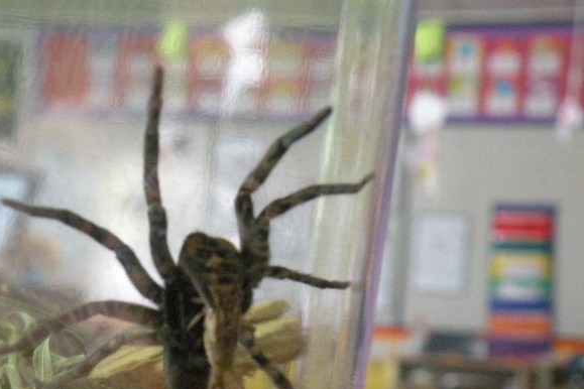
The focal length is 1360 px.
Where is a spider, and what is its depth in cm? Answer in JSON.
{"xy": [194, 278], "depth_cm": 22.4}
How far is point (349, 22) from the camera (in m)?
0.245
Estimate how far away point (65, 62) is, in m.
0.232
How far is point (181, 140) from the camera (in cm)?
23.8
